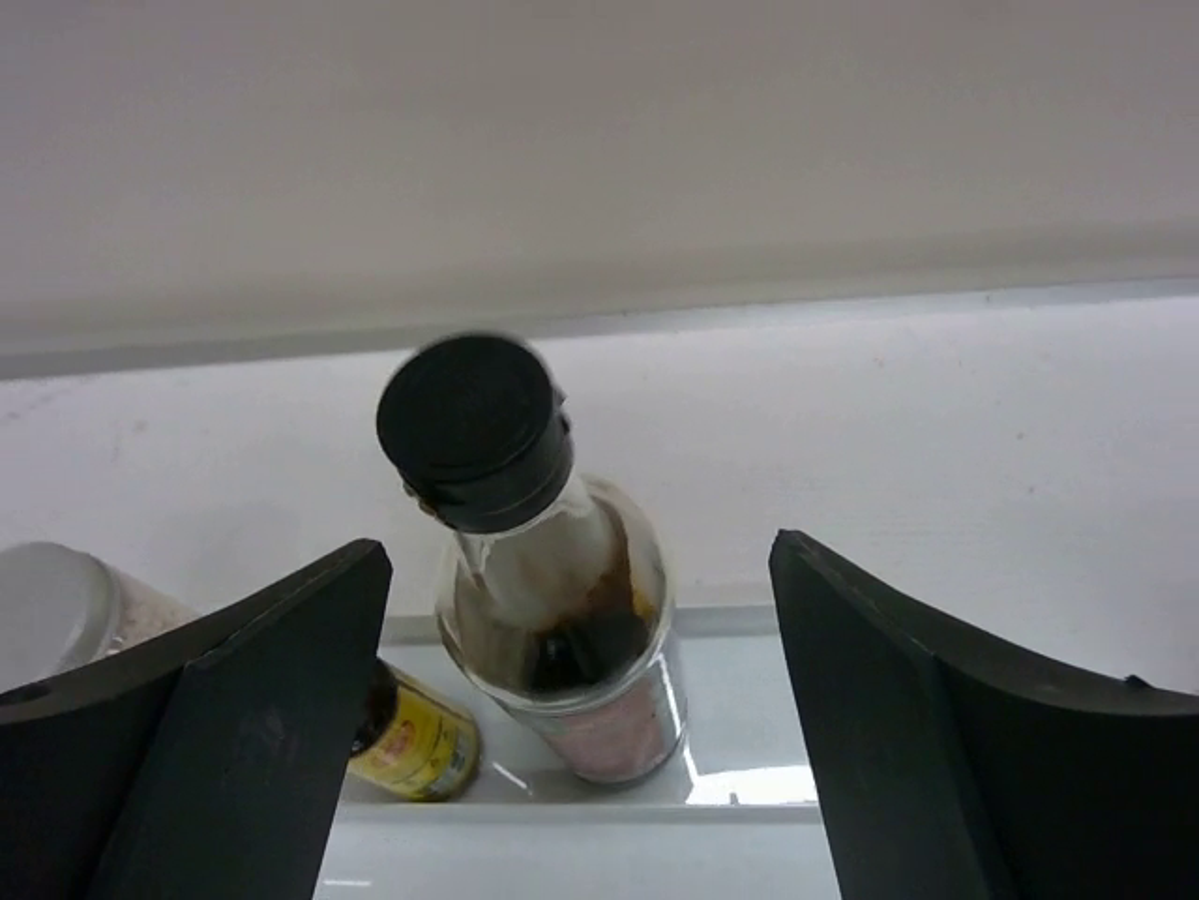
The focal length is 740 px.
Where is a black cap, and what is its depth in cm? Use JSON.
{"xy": [473, 426], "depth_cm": 12.1}
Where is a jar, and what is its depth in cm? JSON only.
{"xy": [555, 591], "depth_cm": 16.8}
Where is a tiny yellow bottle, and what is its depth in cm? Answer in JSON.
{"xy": [418, 745], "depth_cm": 27.1}
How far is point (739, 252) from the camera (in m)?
0.43
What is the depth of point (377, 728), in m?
0.24
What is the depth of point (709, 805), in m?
0.31
